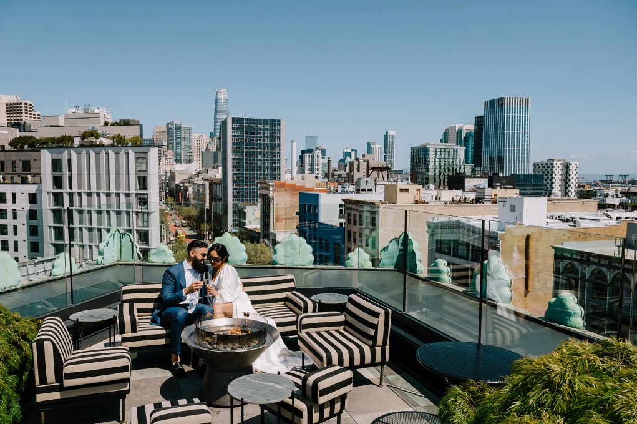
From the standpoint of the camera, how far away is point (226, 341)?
12.1ft

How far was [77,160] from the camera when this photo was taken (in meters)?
43.6

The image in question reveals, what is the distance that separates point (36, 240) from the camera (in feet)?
18.9

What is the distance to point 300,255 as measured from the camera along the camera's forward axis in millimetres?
7597

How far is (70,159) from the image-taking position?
143 ft

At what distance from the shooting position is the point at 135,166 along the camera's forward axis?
42.1 metres

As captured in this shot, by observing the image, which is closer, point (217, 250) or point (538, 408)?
point (538, 408)

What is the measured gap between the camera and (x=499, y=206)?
38.2 meters

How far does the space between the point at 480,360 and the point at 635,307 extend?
1161 mm

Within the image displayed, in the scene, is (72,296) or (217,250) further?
(72,296)

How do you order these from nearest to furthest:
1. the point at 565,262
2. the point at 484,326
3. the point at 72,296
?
the point at 565,262 → the point at 484,326 → the point at 72,296

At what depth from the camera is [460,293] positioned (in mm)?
4731

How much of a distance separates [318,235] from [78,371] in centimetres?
458

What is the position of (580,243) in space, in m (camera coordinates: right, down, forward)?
(2.14, 0.26, 3.60)

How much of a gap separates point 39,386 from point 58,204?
140ft

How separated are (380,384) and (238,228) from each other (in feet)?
13.5

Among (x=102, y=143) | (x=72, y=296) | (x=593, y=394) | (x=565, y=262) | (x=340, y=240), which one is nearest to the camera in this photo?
(x=593, y=394)

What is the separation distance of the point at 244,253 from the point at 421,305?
3470mm

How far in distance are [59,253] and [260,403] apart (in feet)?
14.9

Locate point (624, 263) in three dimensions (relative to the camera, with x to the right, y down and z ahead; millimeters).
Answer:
(2253, 382, 3245)

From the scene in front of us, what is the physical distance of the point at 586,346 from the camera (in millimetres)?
1981

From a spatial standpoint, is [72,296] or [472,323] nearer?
[472,323]

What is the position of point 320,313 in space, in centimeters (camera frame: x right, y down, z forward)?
(3, 113, 494)
